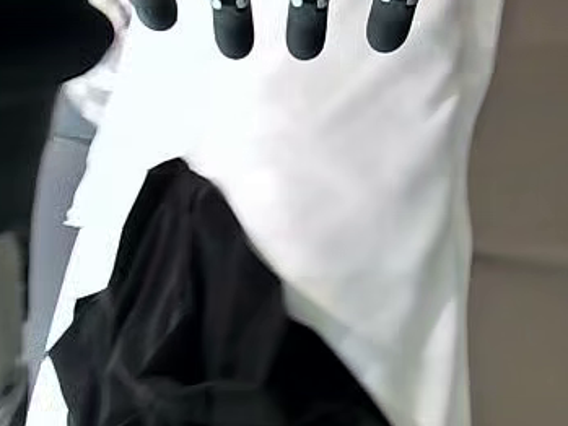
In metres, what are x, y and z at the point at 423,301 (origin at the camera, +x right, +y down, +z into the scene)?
(0.077, 0.048, 0.278)

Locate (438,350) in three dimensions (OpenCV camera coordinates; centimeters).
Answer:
(8.3, 7.3, 27.3)

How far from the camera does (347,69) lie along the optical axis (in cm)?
32.0

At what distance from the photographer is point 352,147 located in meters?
0.30

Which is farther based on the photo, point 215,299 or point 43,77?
point 215,299

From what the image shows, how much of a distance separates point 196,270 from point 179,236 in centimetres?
3.5

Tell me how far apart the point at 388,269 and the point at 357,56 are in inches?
5.59

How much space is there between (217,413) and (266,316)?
0.05 meters

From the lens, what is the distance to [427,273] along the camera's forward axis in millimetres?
282

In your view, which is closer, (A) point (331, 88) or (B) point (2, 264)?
(B) point (2, 264)

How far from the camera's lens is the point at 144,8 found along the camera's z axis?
152mm

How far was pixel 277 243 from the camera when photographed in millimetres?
295

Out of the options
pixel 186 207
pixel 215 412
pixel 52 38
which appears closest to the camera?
pixel 52 38

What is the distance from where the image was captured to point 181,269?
1.031 feet

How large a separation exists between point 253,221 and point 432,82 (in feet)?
0.47

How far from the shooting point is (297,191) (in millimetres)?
306

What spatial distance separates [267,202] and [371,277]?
8.0 centimetres

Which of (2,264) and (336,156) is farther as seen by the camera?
(336,156)

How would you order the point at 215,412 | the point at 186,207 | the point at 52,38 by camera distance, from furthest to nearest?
the point at 186,207
the point at 215,412
the point at 52,38

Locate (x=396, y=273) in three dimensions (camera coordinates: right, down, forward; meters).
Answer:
(0.062, 0.033, 0.279)

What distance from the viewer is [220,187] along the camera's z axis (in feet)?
1.12

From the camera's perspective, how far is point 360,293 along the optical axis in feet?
0.91

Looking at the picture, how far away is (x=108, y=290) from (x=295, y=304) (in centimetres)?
17.1
